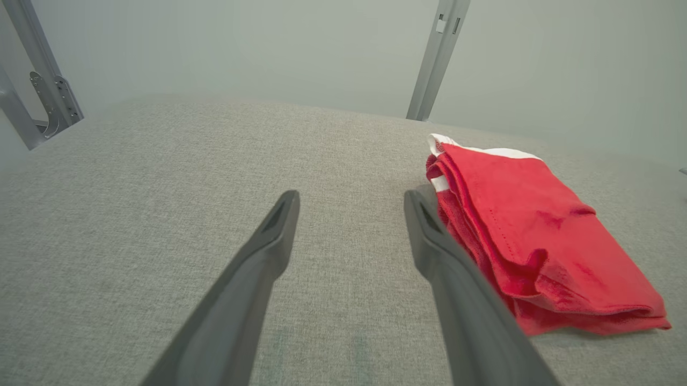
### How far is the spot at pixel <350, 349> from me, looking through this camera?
About 14.4cm.

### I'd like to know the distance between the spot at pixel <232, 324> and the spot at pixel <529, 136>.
Just about 89.9cm.

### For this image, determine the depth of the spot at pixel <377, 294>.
16.9cm or so.

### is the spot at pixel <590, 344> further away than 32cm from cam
No.

